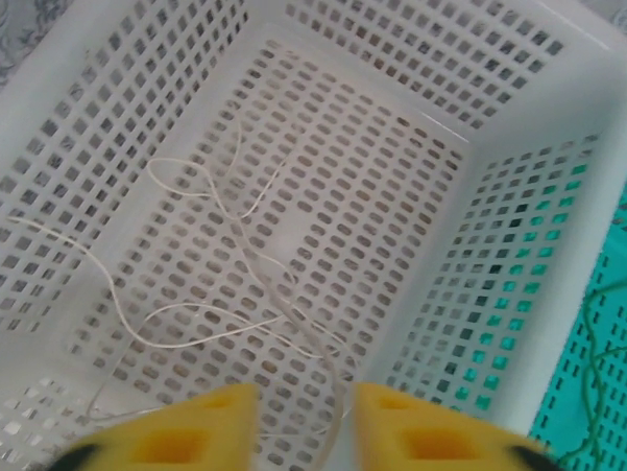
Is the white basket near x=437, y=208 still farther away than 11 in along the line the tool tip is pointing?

no

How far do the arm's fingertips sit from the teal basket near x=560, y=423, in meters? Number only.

0.297

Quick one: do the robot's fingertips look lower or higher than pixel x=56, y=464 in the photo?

higher

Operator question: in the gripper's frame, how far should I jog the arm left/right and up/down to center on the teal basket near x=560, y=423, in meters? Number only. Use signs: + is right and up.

0.191, -0.172

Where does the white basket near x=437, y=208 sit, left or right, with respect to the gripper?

right

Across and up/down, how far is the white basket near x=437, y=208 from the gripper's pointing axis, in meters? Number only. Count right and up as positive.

0.098, -0.029

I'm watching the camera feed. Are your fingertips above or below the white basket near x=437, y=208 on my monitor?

below

